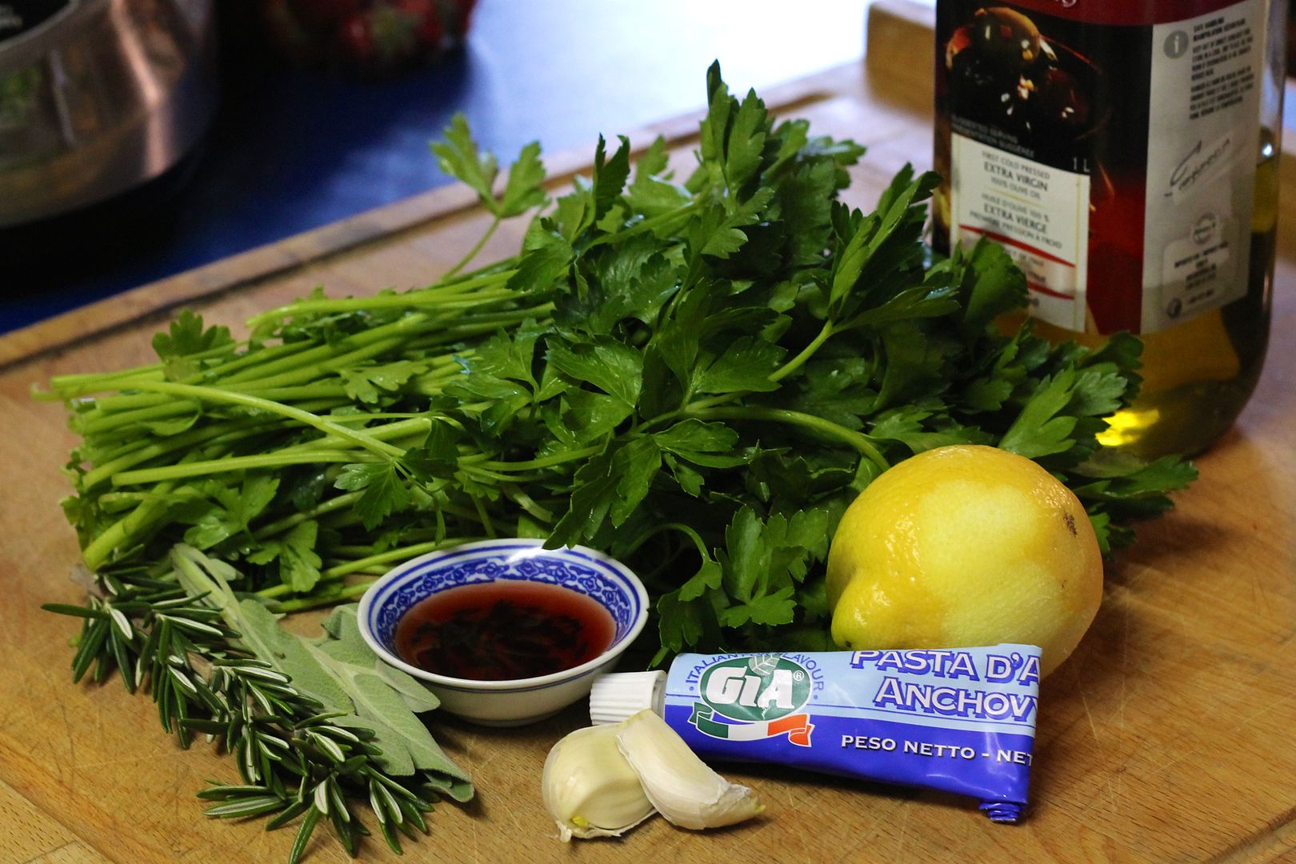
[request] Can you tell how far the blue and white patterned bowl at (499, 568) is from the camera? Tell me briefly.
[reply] Roughly 56.3 centimeters.
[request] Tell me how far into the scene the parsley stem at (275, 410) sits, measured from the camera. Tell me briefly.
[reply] About 56.9 centimeters from the camera.
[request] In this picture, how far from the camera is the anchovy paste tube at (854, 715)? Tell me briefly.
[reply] Roughly 50.3 centimeters from the viewpoint.
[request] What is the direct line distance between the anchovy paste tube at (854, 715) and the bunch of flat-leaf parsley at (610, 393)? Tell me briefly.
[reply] About 9.9 centimeters.
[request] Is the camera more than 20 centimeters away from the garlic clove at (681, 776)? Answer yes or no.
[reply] Yes
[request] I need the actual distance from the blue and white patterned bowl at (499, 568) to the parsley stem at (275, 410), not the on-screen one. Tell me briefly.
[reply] Estimated: 7.2 centimeters.
